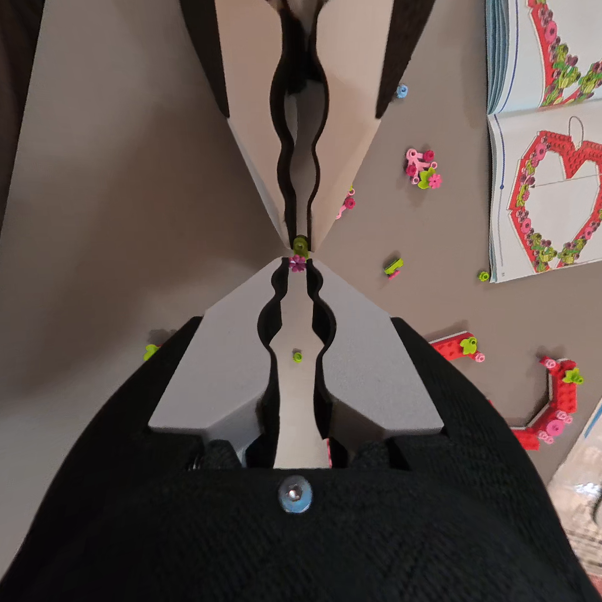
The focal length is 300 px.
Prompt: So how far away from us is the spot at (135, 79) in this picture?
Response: Roughly 17.4 centimeters.

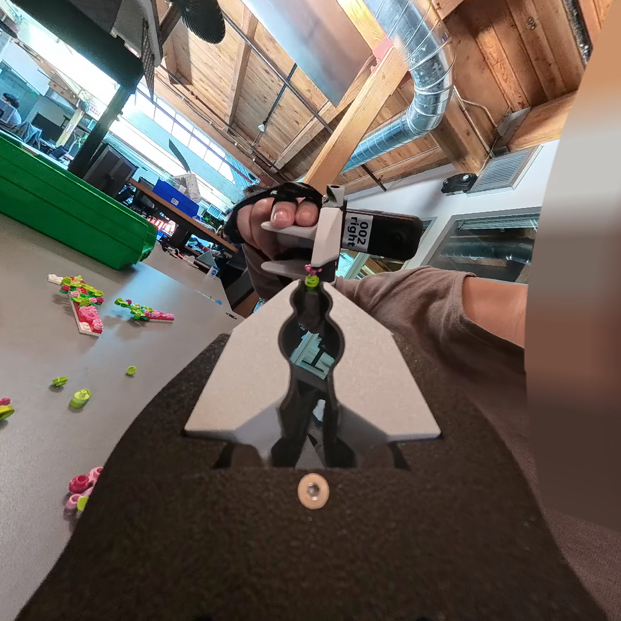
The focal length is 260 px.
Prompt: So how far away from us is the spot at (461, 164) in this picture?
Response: Roughly 257.9 centimeters.

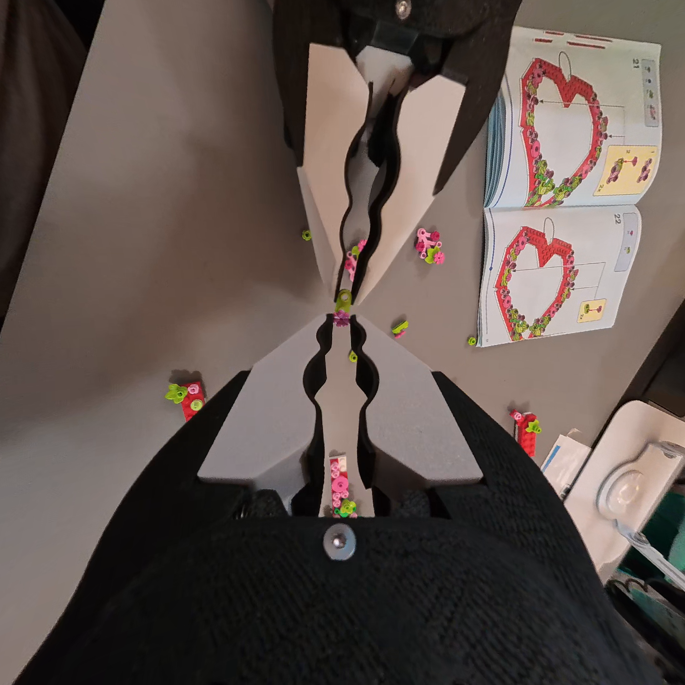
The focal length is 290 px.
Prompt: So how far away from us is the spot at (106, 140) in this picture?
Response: Roughly 17.8 centimeters.

